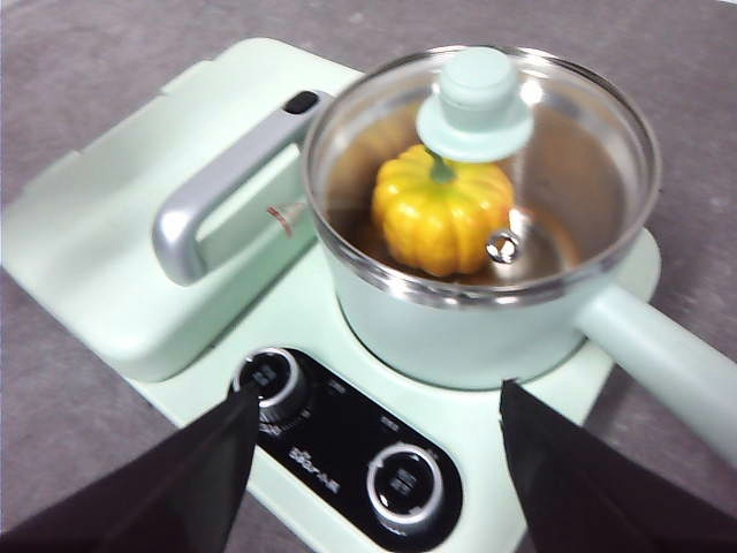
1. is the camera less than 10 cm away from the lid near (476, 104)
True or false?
False
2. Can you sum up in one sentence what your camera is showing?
A pale green countertop cooker with two knobs on a black panel sits on a grey surface, holding a pot with a clear lid and a yellow pumpkin inside, next to a section with a silver handle.
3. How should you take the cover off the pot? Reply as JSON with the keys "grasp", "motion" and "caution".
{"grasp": "the knob in the middle of the lid", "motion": "lift straight up", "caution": "the lid looks like glass, so grip gently and avoid knocking it; it may be hot if the cooker has been on"}
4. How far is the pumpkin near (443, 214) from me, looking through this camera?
27.4 cm
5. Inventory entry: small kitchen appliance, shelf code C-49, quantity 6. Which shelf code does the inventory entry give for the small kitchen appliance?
The shelf code given is C-49.
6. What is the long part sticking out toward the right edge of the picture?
The pot's handle
